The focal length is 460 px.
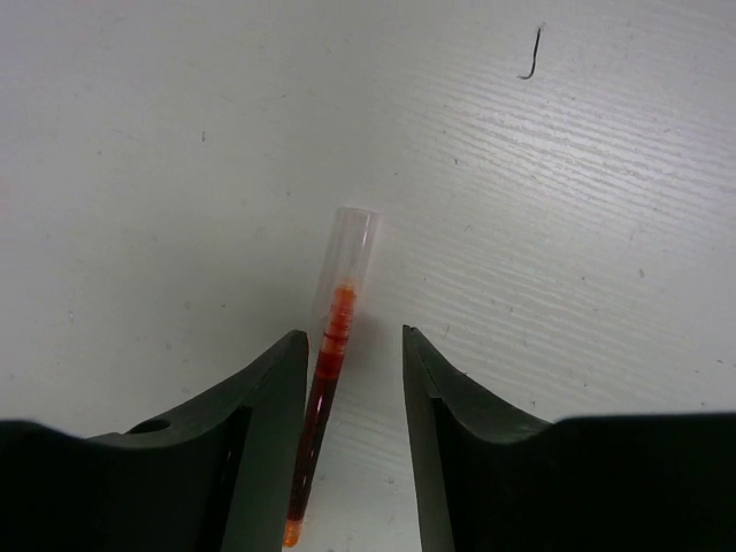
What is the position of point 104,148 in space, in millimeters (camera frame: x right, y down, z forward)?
(-105, -52, 178)

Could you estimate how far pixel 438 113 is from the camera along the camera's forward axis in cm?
16.7

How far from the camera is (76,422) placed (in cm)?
19.5

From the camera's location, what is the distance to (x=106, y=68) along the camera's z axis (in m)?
0.174

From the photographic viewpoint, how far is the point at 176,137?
175mm

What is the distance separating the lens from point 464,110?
0.166m

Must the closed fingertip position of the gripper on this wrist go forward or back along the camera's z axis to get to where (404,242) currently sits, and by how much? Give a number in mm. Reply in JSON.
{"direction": "forward", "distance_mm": 24}

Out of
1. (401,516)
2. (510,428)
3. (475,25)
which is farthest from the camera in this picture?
(401,516)

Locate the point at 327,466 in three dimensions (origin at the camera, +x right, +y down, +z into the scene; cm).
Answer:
(-1.8, 7.8, 18.8)

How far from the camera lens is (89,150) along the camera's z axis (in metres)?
0.178

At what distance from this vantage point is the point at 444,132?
0.167 metres

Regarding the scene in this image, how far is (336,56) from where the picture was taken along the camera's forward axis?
167 mm

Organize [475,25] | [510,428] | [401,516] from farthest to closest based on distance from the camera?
1. [401,516]
2. [475,25]
3. [510,428]

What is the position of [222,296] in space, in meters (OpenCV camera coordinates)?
(-0.059, 0.007, 0.182)

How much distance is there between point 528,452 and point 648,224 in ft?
0.519

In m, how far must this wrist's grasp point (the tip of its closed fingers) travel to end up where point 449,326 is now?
0.045

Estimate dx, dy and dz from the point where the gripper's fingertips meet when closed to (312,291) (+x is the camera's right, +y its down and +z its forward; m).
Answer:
(-0.018, -0.014, 0.030)

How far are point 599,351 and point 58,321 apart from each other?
0.722ft

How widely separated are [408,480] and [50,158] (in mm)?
195

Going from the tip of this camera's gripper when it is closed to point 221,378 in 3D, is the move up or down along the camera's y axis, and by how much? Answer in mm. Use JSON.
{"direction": "down", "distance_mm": 22}

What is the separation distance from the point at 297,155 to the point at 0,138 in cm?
12.1

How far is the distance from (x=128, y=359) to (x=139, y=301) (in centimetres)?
2.6

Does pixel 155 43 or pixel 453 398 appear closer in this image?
pixel 453 398

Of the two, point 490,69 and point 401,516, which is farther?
point 401,516

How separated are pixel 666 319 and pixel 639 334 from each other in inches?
0.43

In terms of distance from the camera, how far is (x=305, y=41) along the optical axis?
0.547 feet

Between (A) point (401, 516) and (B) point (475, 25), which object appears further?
(A) point (401, 516)
